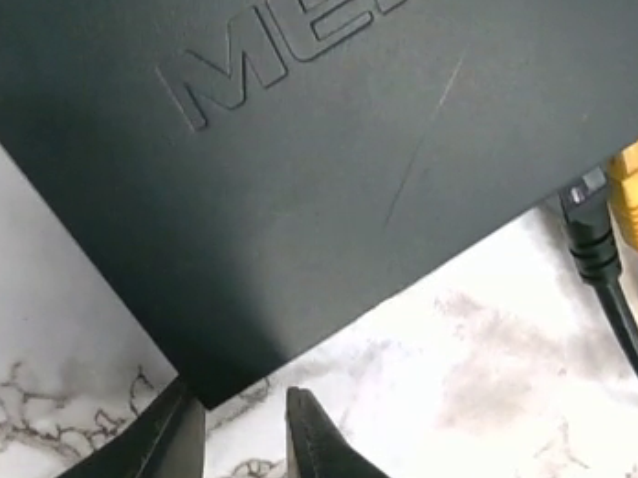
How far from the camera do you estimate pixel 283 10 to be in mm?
106

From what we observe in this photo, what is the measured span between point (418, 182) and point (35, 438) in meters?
0.094

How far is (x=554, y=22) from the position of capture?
0.120 meters

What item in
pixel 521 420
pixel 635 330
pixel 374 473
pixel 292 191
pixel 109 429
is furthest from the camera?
pixel 521 420

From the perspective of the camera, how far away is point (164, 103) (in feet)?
0.344

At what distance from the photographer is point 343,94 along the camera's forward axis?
0.113m

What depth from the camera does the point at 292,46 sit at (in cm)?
10.8

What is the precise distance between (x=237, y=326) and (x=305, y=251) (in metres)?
0.017

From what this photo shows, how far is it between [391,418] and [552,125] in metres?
0.082

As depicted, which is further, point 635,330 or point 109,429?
point 635,330

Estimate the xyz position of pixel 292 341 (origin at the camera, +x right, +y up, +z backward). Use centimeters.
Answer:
(-0.5, -1.8, -12.5)

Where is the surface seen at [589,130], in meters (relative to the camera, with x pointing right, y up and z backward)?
(0.047, 0.018, -0.129)

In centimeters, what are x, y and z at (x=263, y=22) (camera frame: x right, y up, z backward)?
(-0.8, 3.1, -10.6)

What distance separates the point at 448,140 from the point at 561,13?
26mm

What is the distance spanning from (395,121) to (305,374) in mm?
68

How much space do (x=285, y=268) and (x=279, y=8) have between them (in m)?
0.040

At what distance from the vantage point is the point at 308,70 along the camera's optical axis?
0.361ft

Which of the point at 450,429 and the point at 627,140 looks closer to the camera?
the point at 627,140

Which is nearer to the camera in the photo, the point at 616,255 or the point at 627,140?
the point at 627,140

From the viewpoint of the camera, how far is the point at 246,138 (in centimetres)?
11.1

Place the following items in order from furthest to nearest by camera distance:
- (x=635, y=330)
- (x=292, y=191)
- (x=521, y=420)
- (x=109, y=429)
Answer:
(x=521, y=420) → (x=635, y=330) → (x=109, y=429) → (x=292, y=191)

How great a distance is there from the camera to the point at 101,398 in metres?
0.146

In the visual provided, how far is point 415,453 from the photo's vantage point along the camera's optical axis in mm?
182
